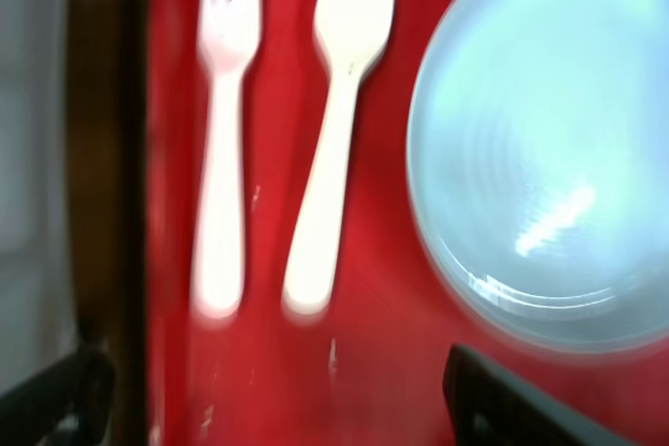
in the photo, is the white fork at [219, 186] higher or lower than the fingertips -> The white fork at [219, 186] is higher in the photo.
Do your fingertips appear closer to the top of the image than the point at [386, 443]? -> Yes.
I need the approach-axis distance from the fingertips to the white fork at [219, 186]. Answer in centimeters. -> Approx. 9.1cm.
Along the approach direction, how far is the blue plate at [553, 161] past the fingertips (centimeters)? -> About 11.4cm.
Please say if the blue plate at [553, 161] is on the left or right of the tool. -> Right for the blue plate at [553, 161].
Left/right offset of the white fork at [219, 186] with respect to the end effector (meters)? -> Around 0.025m to the left.
